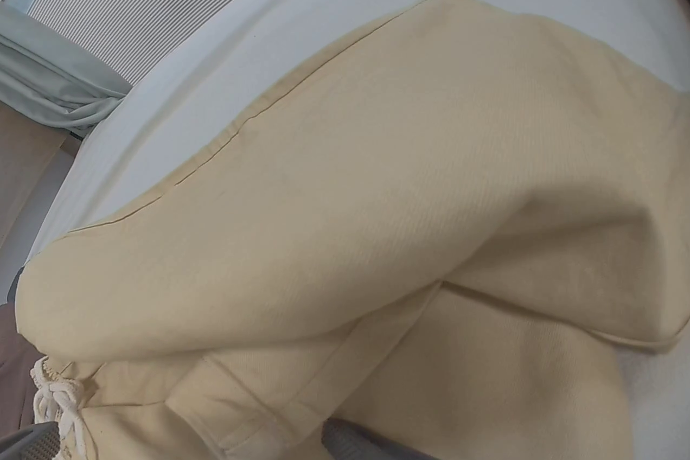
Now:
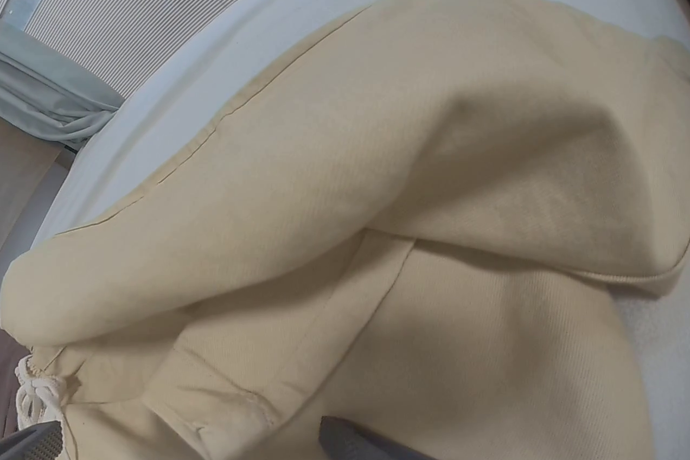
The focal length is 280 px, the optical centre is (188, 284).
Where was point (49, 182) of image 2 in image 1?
[54, 169]
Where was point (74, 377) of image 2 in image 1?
[90, 380]
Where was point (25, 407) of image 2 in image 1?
[41, 410]
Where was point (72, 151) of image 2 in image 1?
[77, 137]
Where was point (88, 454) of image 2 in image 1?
[109, 459]
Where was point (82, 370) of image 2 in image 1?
[99, 373]
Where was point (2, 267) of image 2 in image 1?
[7, 256]
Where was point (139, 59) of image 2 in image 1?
[147, 45]
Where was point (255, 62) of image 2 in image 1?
[274, 62]
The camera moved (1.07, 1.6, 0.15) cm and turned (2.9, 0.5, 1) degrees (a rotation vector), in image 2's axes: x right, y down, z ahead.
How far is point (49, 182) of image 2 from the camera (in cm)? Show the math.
Same point in image 1: (54, 169)
Lens distortion: too large to triangulate
Depth by eye ≈ 100.2 cm
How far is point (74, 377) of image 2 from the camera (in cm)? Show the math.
Same point in image 1: (90, 380)
Lens distortion: too large to triangulate
Depth by eye ≈ 19.5 cm
